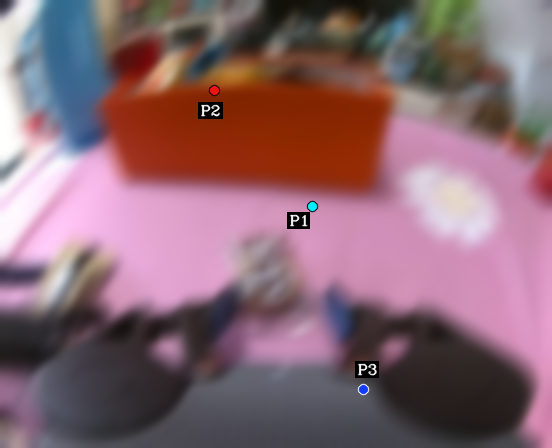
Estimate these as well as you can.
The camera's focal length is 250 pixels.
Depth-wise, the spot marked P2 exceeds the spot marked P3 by 13.4 centimetres.
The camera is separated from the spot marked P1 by 23.1 centimetres.
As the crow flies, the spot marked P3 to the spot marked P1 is 19.3 centimetres.
